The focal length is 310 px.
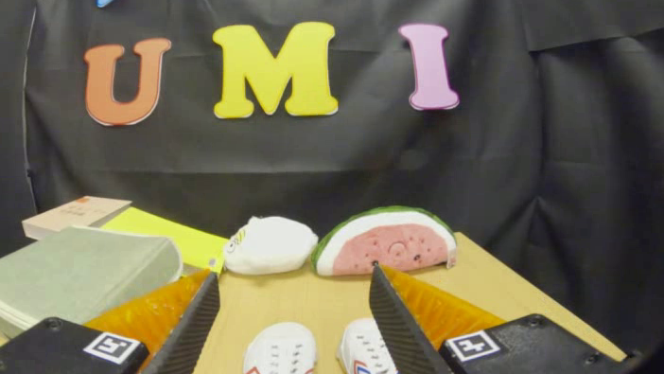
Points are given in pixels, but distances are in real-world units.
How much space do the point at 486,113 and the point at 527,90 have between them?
0.197 metres

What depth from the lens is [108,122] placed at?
62.9 centimetres

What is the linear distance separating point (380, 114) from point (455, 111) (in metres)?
0.226

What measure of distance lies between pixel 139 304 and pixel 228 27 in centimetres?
75.3

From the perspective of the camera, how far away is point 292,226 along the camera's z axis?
55.7cm

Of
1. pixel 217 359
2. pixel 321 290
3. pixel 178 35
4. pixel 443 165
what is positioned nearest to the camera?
pixel 217 359

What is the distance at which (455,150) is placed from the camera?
31.09 inches

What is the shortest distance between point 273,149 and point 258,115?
0.333ft

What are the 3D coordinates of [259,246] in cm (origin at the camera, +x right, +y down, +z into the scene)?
(-12.3, 12.0, 51.3)

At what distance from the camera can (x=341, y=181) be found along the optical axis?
765 mm

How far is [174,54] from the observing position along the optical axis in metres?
0.624

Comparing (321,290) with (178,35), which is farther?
(178,35)

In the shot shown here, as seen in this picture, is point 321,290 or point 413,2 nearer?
point 321,290

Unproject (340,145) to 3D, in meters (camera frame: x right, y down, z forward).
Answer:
(0.020, -0.113, 0.738)

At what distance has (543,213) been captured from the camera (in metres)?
0.843

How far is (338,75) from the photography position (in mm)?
696

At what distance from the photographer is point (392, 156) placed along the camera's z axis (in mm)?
765
